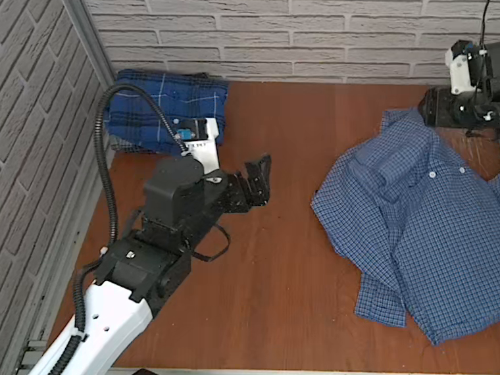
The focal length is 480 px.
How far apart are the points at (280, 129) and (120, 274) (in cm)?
70.3
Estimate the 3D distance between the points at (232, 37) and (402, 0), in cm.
41.4
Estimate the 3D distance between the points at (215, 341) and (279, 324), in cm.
11.5
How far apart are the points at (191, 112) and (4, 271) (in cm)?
46.6
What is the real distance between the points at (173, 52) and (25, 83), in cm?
36.8
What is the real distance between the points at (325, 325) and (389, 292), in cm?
13.1
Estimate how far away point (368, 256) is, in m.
0.892
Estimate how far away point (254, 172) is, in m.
0.669
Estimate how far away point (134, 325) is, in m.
0.503
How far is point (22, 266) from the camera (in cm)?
90.2
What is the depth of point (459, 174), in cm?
101.4
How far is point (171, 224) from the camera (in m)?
0.544
